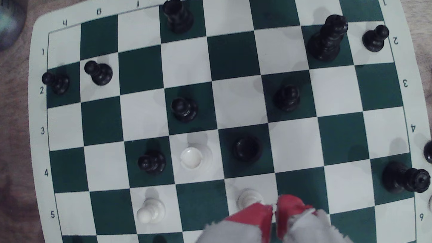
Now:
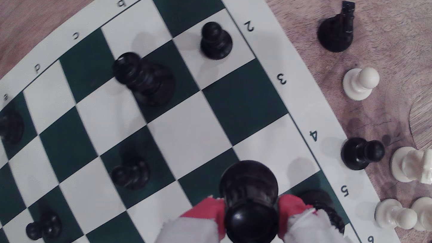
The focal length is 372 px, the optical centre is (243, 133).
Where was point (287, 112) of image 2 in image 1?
[402, 105]
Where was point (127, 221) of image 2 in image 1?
[261, 134]
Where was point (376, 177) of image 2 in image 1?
out of view
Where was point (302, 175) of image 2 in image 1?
[398, 150]
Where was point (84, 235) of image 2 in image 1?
[214, 132]
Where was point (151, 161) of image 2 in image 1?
[301, 97]
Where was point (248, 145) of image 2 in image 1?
[372, 115]
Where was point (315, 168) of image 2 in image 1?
[407, 149]
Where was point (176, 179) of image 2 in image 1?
[315, 117]
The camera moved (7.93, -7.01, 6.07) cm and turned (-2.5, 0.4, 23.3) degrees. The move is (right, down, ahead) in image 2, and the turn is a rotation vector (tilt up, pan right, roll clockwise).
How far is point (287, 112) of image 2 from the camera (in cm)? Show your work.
Same point in image 1: (402, 105)
Lens distortion: too large to triangulate
Depth ~ 21.0 cm
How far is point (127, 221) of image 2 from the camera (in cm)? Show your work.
Same point in image 1: (261, 134)
Lens distortion: too large to triangulate
Depth ~ 21.0 cm
